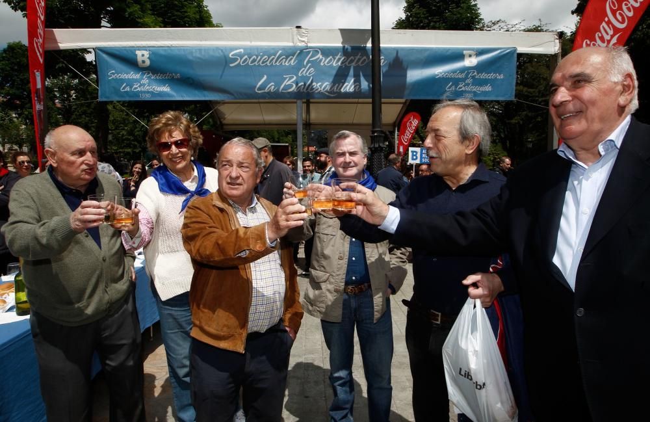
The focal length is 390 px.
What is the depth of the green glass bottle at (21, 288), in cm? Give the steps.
Endpoints: (19, 266), (22, 315)
Real size ≈ 33.6 cm
Size in pixels = √((22 − 19)² + (315 − 266)²) = 49 px
Depth = focal length × real size / size in pixels = 390 × 33.6 / 49 = 267.4 cm
